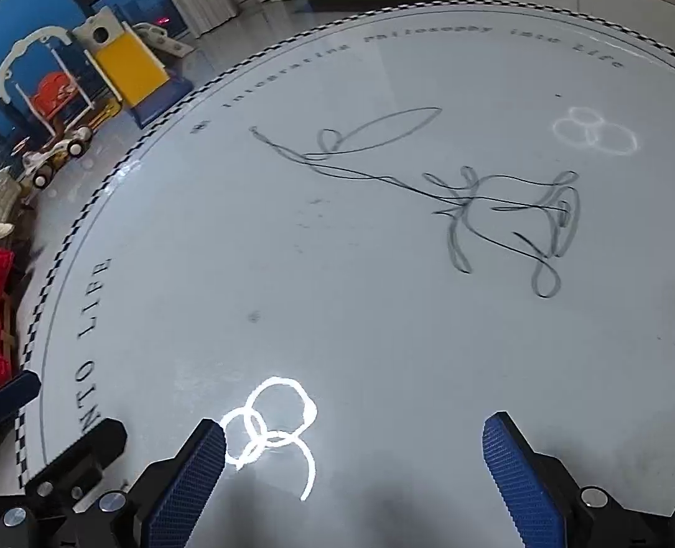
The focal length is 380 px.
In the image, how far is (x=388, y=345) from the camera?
0.17 meters

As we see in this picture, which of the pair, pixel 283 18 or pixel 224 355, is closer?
pixel 224 355

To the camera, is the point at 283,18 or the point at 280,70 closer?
the point at 280,70

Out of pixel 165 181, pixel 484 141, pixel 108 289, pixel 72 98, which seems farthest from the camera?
pixel 72 98

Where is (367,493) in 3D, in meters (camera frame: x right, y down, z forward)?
(0.012, 0.088, 0.135)

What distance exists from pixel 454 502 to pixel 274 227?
0.616 ft

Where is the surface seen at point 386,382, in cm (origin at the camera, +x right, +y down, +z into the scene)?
(2.1, 4.7, 16.1)

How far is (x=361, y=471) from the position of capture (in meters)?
0.14

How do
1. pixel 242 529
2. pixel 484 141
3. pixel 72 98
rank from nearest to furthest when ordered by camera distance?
1. pixel 242 529
2. pixel 484 141
3. pixel 72 98

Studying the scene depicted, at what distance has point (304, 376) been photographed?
17.5 cm

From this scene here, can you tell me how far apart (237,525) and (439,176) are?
0.718ft

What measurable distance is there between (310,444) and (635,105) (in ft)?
1.09

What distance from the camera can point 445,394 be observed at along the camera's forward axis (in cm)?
14.9

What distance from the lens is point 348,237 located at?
0.22 m

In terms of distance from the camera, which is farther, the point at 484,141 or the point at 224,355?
the point at 484,141

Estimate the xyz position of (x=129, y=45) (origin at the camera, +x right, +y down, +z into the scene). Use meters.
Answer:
(-1.387, -1.575, 1.947)

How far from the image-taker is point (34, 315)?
0.32 metres

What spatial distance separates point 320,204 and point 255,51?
2070 millimetres

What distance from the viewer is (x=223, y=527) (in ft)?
0.47

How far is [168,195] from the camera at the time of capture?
12.73 inches

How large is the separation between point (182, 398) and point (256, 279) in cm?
8.1

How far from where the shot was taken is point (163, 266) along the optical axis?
263 millimetres

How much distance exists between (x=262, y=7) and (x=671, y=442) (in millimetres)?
3661
